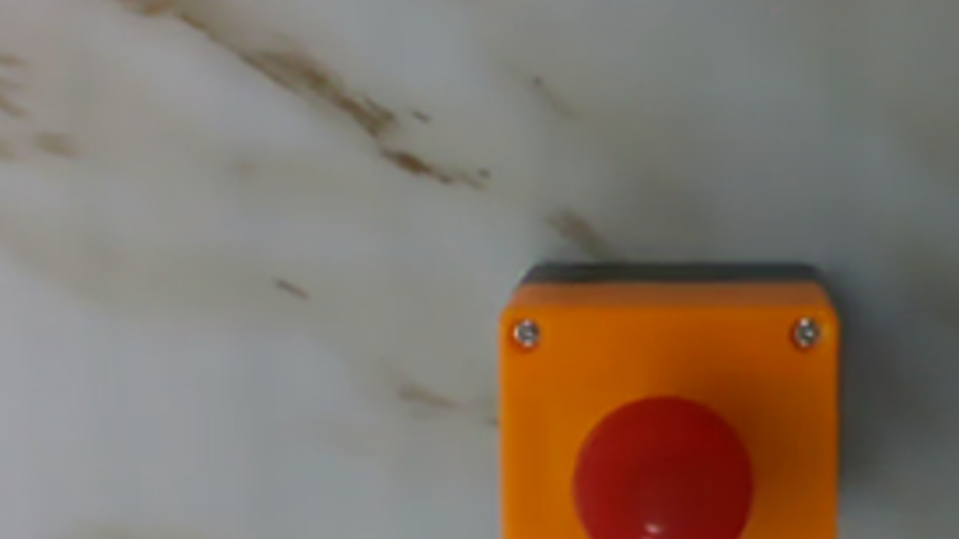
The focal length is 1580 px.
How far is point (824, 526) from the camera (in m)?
0.366
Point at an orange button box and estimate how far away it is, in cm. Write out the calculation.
Location: (670, 442)
Endpoints: (502, 437), (838, 437)
Span in pixels = 838 - 502 = 336 px
Real span ≈ 7.7 cm
Depth = focal length · real span / span in pixels = 1580 · 7.7 / 336 = 36.2 cm
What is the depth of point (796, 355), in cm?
36.0
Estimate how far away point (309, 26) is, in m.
0.413
